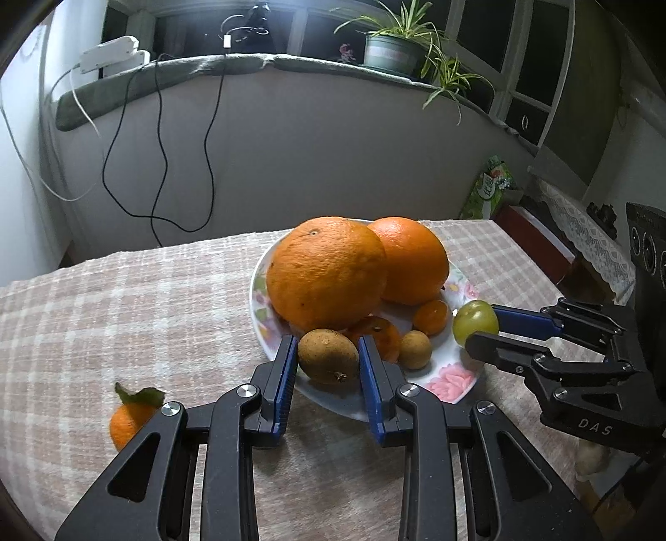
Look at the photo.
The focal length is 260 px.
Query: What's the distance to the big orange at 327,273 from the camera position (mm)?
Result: 123
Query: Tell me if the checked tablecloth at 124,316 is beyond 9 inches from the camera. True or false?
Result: False.
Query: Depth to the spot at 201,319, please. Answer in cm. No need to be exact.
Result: 17
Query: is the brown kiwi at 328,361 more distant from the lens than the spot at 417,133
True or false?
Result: False.
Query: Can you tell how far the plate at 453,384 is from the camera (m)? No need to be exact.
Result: 0.13
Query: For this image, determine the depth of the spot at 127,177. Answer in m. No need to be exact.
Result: 0.34
